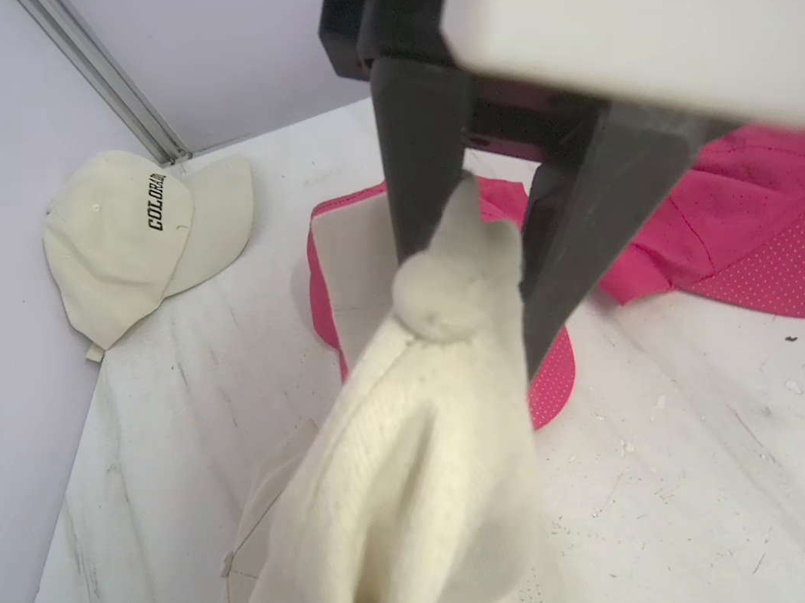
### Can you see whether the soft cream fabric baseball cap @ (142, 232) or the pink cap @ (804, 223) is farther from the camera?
soft cream fabric baseball cap

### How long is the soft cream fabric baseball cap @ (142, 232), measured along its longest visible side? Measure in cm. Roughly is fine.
25

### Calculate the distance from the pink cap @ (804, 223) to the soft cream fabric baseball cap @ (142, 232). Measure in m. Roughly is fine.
0.58

